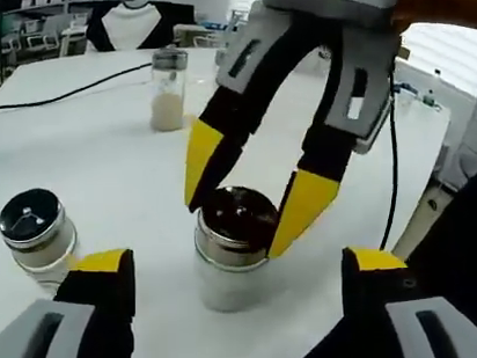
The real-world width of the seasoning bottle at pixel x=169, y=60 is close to 4.8 cm.
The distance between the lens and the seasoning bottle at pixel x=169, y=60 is 32.3 cm.
